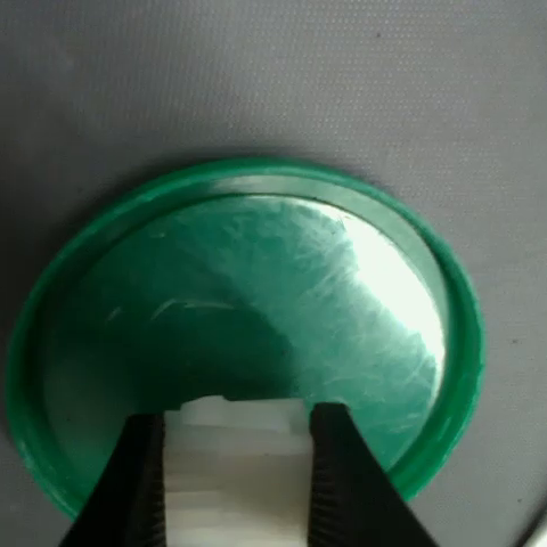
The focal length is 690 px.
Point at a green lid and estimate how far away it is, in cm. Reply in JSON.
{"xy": [237, 278], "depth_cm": 11.8}
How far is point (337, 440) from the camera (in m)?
0.100
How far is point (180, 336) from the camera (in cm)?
12.2
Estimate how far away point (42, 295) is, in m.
0.115
